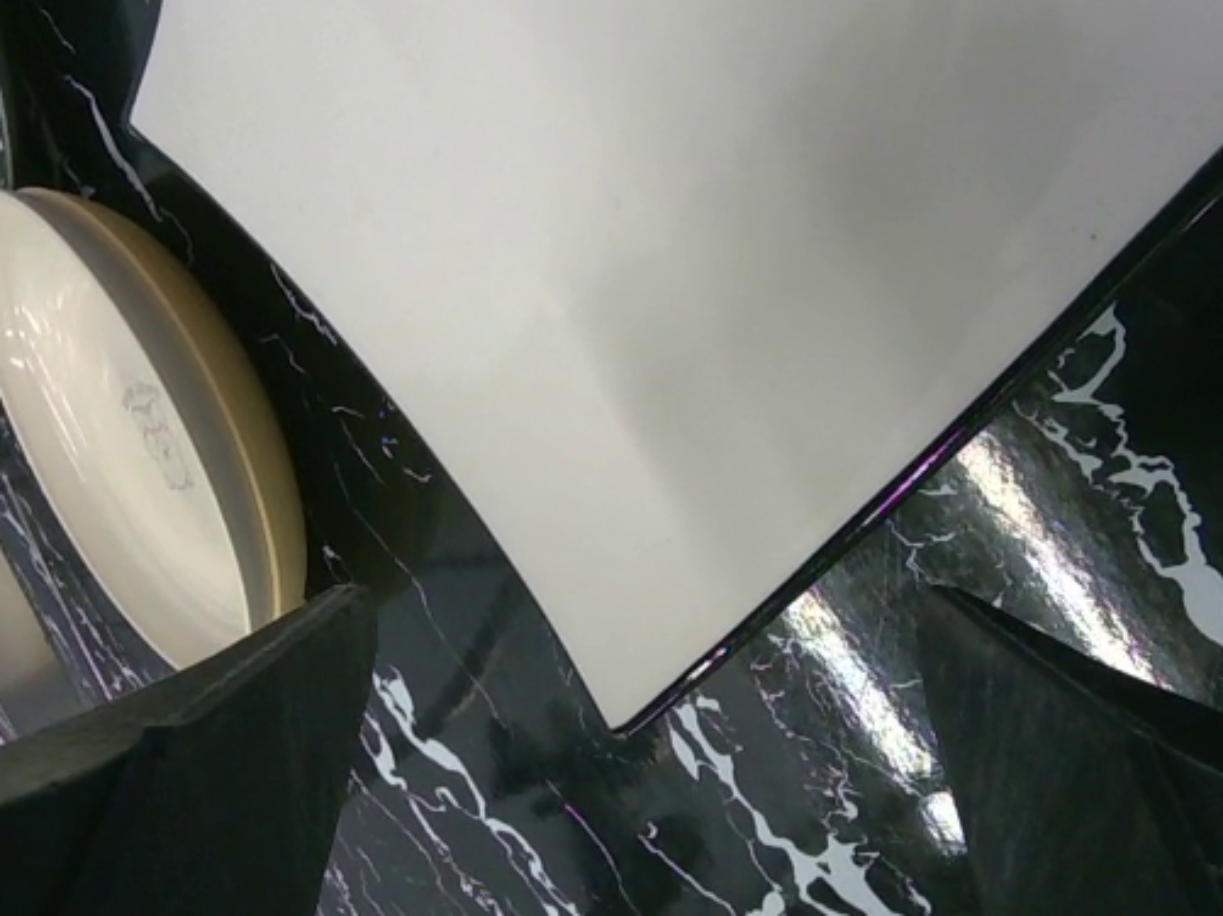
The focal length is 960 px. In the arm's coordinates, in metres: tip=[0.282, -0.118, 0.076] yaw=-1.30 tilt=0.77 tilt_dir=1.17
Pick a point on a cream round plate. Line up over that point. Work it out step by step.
Cream round plate: at (140, 412)
Where the gripper would land: (834, 476)
Error right in the image ≈ -0.294 m
Error up in the image ≈ -0.046 m, ignoring height (the point only appears above the landing spot because of the viewpoint)
Image right, in the arm's axes = (cos(yaw), sin(yaw)) = (cos(-1.30), sin(-1.30)) = (0.267, -0.964)
Image up, in the arm's axes = (-sin(yaw), cos(yaw)) = (0.964, 0.267)
Move = error right · image right + error up · image up = -0.294 · (0.267, -0.964) + (-0.046) · (0.964, 0.267) = (-0.123, 0.271) m
Goal = tip + move = (0.282, -0.118) + (-0.123, 0.271) = (0.159, 0.153) m
Length of the move = √((-0.123)² + 0.271²) = 0.298 m
Lined up already (within 0.02 m)? 0.298 ≥ 0.02, so no
